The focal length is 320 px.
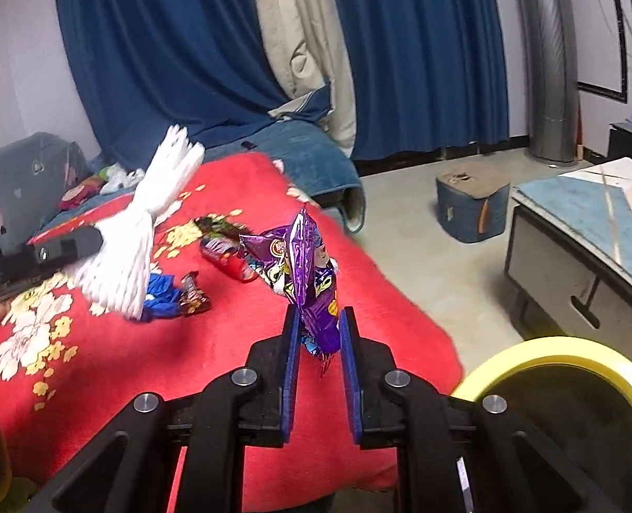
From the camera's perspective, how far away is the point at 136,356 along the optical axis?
0.834ft

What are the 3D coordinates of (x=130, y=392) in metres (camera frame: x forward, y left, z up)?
(0.220, 0.157, -0.117)

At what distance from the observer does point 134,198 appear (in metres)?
0.195

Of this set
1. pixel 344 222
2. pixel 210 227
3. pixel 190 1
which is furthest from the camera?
pixel 190 1

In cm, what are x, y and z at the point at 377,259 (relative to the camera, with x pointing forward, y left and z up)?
(127.4, -24.7, -1.1)

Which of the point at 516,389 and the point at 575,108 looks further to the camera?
the point at 575,108

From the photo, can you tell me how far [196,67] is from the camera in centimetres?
144.0

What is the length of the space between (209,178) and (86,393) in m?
0.507

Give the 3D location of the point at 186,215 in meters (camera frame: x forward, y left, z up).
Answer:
(0.500, 0.217, 0.067)

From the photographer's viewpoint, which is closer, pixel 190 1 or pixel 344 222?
pixel 344 222

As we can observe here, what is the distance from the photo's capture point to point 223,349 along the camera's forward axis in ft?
0.828

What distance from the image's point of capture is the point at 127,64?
1.276 metres

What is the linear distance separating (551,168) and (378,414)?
2.283m

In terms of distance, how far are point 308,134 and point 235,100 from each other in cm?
67.0

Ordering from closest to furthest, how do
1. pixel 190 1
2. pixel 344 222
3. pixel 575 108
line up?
pixel 344 222
pixel 190 1
pixel 575 108

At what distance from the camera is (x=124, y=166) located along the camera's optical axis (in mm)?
1377

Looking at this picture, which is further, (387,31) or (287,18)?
(387,31)

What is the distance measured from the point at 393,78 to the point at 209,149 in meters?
1.117

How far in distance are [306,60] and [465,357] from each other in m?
1.526

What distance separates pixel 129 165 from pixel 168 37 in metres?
0.757

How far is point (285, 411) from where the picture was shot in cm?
7.1

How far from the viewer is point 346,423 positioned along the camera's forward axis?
18.9cm

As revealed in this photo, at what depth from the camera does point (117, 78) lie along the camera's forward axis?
50.62 inches
